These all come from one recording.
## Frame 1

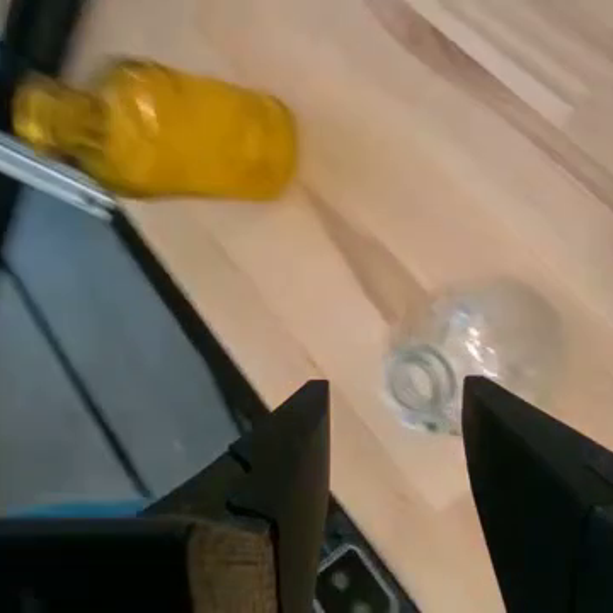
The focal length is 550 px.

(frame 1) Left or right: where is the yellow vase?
left
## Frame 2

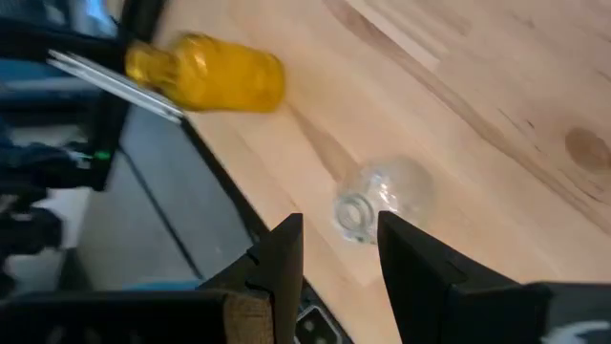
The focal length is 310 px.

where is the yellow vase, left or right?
left
